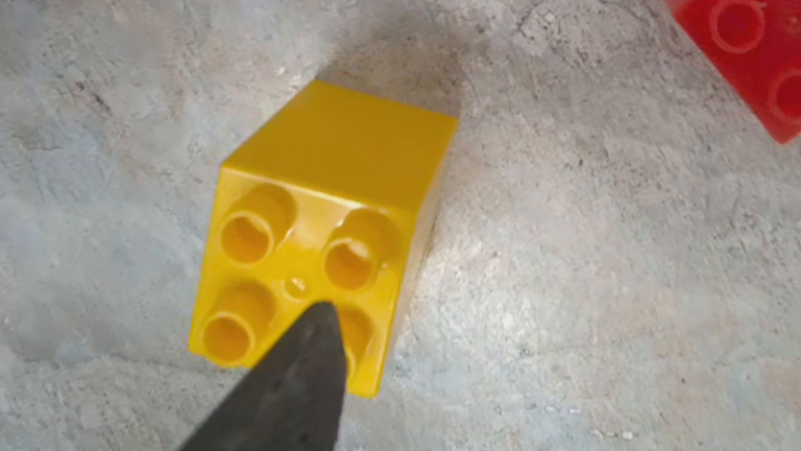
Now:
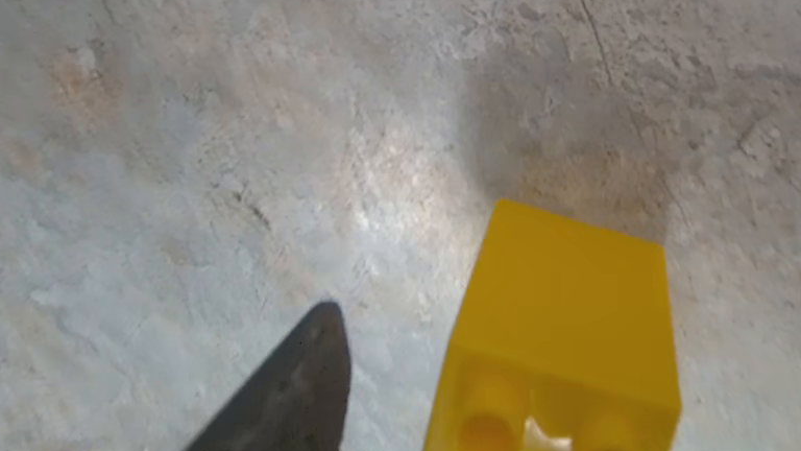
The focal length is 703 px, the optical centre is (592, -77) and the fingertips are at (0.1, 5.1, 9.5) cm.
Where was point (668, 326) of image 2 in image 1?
[441, 171]
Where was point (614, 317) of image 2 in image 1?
[384, 158]
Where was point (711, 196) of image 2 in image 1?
[498, 74]
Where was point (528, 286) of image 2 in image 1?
[312, 136]
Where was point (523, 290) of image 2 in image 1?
[297, 134]
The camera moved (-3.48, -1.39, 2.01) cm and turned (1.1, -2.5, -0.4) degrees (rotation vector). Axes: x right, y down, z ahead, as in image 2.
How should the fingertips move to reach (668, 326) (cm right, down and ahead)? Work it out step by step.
In image 1: (441, 171)
Lens distortion: small
Corrected for the turn = (441, 171) rotated by (-1.1, 2.5, 0.4) degrees = (470, 183)
Disparity in x = 470 − 668 = -198 px
Pixels from centre = 470 − 592 = -122 px
Depth = (focal length × move right − pixels from centre × move ahead) / disparity = (703 × (-3.48) − (-122) × 2.01) / (-198) = (-2446.44 − (-245.22)) / (-198) = -2201.22 / (-198) = 11.1 cm
Right of the camera ≈ 1.2 cm
Down from the camera ≈ 5.9 cm
Offset = (right, down, depth) − fingertips = (1.2, 5.9, 11.1) − (0.1, 5.1, 9.5) = (1.1, 0.8, 1.6) cm
Between the fingers? maybe
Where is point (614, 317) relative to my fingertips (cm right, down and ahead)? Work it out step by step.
In image 1: (384, 158)
Lens distortion: small
Corrected for the turn = (384, 158) rotated by (-1.1, 2.5, 0.4) degrees = (414, 169)
Disparity in x = 414 − 614 = -200 px
Pixels from centre = 414 − 592 = -178 px
Depth = (focal length × move right − pixels from centre × move ahead) / disparity = (703 × (-3.48) − (-178) × 2.01) / (-200) = (-2446.44 − (-357.78)) / (-200) = -2088.66 / (-200) = 10.4 cm
Right of the camera ≈ 0.3 cm
Down from the camera ≈ 5.4 cm
Offset = (right, down, depth) − fingertips = (0.3, 5.4, 10.4) − (0.1, 5.1, 9.5) = (0.2, 0.3, 0.9) cm
Between the fingers? maybe
